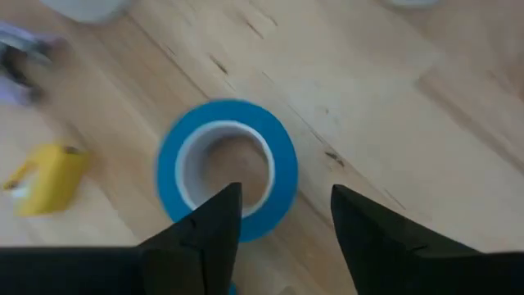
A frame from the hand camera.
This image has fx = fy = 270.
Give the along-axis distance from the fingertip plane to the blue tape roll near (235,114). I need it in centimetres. 1.7 cm
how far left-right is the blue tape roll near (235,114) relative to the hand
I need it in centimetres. 2.2 cm to the left
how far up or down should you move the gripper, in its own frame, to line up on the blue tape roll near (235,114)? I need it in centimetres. 3.0 cm up
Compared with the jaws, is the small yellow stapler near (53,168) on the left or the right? left
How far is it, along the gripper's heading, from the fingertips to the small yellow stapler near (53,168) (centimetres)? 2.5 cm
